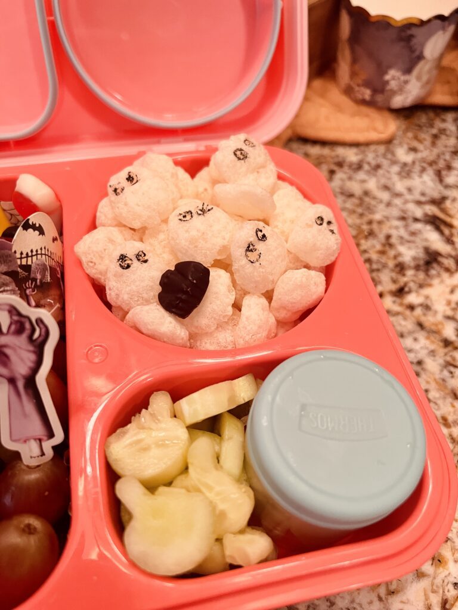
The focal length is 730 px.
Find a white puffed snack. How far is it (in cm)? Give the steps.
Position in the image: (257, 257)
Edges: (255, 221), (259, 293)
Span in pixels = √((259 - 255)² + (293 - 221)²) = 72 px
Physical span ≈ 2.6 cm
Distance from the camera = focal length × physical span / span in pixels = 730 × 2.6 / 72 = 26.4 cm
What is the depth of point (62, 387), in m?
0.262
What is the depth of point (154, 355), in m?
0.261
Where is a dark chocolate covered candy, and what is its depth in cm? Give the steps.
Position in the image: (183, 288)
Edges: (168, 311), (200, 263)
Span in pixels = √((200 - 168)² + (311 - 263)²) = 58 px
Physical span ≈ 2.0 cm
Distance from the camera = focal length × physical span / span in pixels = 730 × 2.0 / 58 = 25.2 cm
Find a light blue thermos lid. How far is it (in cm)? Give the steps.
Position in the image: (335, 439)
Edges: (271, 373), (399, 504)
Span in pixels = √((399 - 271)² + (504 - 373)²) = 183 px
Physical span ≈ 5.8 cm
Distance from the camera = focal length × physical span / span in pixels = 730 × 5.8 / 183 = 23.1 cm
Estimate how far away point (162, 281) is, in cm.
25.9
